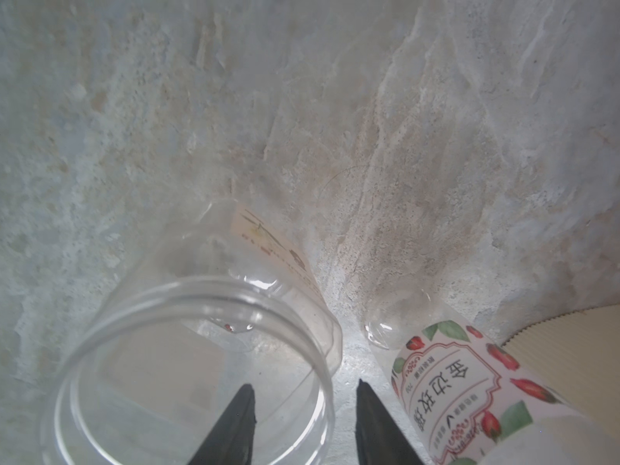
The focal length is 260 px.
Of the labelled jar at (465, 386) and the spot at (429, 266), the one sitting further away is the spot at (429, 266).
From the camera's viewpoint, the closer of the spot at (56, 222) and the spot at (570, 18) is the spot at (56, 222).
For the spot at (570, 185) versus the spot at (35, 413), closer to the camera is the spot at (35, 413).
Seen from the camera, the spot at (448, 57) lies at a depth of 16.9 centimeters.
The Euclidean distance from the labelled jar at (465, 386) to the spot at (35, 413) measures 27.6 centimeters.
